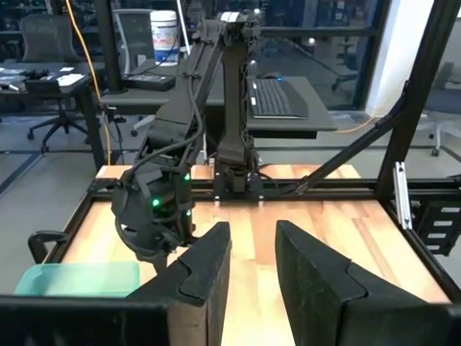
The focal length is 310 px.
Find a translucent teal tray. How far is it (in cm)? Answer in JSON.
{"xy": [83, 279], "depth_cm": 53.6}
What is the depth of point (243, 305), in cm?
52.8
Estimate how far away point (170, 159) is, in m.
0.423
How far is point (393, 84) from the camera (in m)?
3.313
